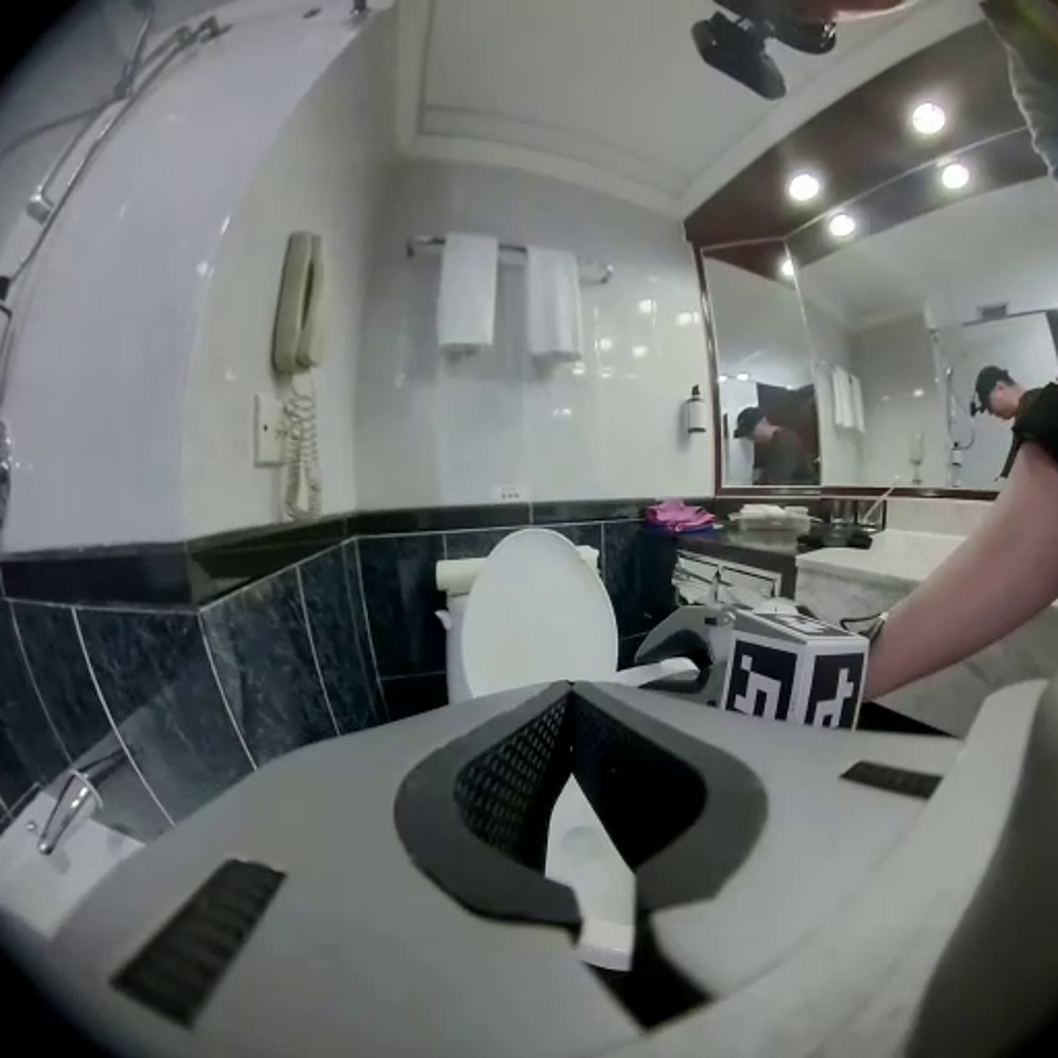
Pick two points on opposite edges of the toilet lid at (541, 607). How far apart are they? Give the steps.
Actual size ≈ 32.2 cm
Edges: (465, 618), (608, 599)
Apparent size = sqrt((608 - 465)^2 + (618 - 599)^2) = 144 px
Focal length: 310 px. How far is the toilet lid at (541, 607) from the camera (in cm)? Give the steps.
Distance from the camera = focal length * actual size / apparent size = 310 * 32.2 / 144 = 69.3 cm
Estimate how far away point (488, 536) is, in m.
0.830
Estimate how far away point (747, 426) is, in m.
1.062
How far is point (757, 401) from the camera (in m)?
1.050
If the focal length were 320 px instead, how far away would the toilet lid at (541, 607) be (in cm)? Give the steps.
Distance from the camera = focal length * actual size / apparent size = 320 * 32.2 / 144 = 71.6 cm
